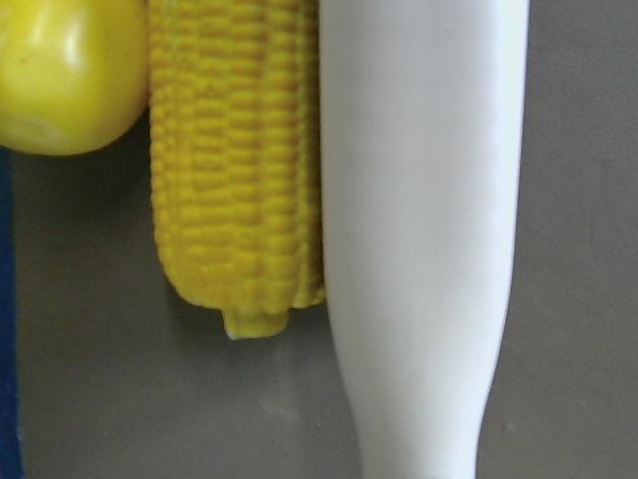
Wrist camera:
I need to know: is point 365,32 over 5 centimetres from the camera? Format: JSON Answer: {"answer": true}
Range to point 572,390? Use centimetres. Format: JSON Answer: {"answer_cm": 18.3}
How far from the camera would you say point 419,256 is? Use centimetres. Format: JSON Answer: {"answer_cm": 10.5}
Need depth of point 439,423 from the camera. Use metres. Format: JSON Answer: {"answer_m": 0.108}
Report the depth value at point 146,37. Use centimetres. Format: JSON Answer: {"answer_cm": 14.9}
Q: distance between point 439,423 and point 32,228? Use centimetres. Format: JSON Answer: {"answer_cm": 15.2}
